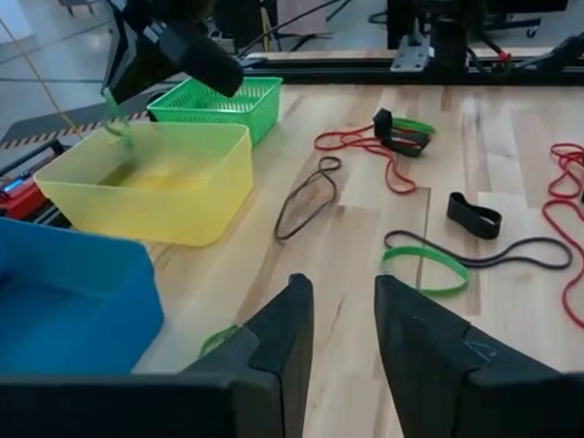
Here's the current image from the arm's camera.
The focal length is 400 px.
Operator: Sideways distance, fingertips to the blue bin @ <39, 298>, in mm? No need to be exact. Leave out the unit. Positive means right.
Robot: -239
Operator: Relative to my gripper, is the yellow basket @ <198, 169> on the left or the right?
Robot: left
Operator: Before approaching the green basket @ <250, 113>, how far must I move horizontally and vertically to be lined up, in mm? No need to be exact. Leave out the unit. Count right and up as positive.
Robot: [-82, 17]
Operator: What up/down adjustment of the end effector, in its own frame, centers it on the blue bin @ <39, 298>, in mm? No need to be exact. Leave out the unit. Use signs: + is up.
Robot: -118
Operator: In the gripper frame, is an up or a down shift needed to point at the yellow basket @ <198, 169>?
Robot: down
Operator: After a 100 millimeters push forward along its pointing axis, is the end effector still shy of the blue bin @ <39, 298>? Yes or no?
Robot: Yes
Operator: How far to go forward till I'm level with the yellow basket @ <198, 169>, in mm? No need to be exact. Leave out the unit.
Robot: 353
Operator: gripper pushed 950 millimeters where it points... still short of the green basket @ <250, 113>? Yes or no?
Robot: No
